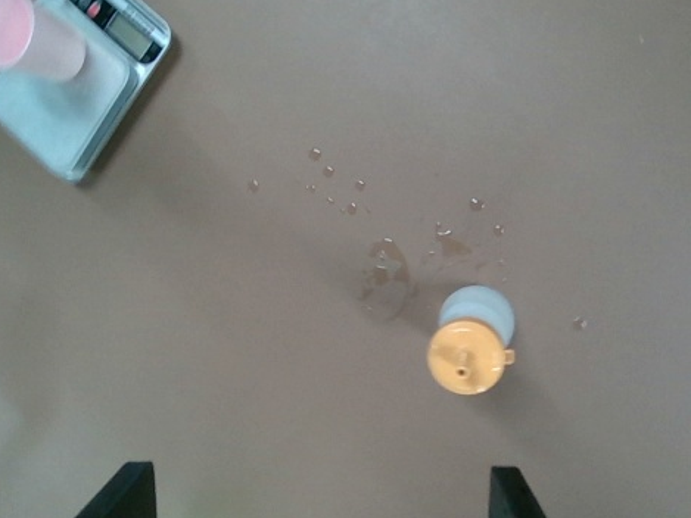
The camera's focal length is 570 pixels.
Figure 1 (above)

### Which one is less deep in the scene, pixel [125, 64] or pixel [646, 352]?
pixel [646, 352]

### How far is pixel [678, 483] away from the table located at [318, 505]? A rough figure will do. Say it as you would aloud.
thirty-five centimetres

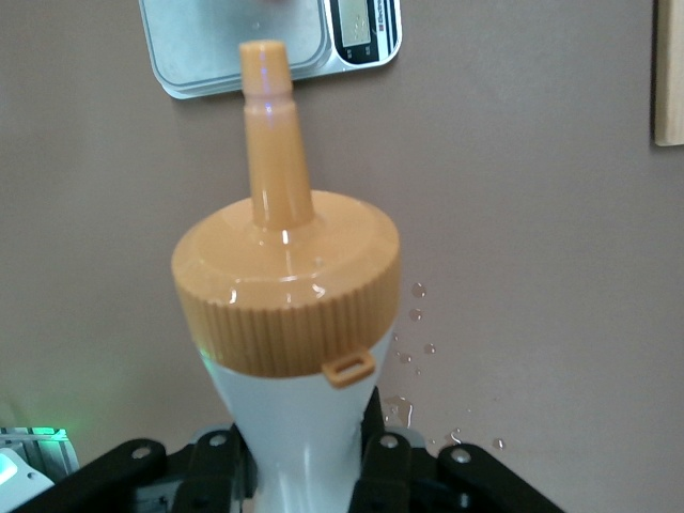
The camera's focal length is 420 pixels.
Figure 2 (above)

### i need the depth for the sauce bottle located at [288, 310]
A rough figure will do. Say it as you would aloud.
eight centimetres

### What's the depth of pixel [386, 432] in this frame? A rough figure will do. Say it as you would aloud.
twelve centimetres

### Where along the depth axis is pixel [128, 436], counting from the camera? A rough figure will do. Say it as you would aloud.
forty-seven centimetres

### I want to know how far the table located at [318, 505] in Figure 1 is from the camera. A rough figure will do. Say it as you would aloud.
sixty centimetres

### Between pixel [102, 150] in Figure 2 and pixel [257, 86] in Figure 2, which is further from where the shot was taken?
pixel [102, 150] in Figure 2

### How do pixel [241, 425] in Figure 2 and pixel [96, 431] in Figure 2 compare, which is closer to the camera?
pixel [241, 425] in Figure 2

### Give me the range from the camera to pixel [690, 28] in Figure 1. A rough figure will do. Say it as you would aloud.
forty-eight centimetres

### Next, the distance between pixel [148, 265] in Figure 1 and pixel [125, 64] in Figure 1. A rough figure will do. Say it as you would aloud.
twenty-one centimetres

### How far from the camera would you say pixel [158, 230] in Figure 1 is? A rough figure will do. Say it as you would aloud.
sixty-three centimetres

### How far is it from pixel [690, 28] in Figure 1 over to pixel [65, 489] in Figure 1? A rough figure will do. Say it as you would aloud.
eighty-two centimetres

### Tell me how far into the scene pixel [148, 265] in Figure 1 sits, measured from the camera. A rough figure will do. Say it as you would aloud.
sixty-four centimetres

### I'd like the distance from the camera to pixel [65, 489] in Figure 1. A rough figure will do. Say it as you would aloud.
sixty-nine centimetres

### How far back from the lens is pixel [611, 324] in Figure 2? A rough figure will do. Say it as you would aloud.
thirty-five centimetres

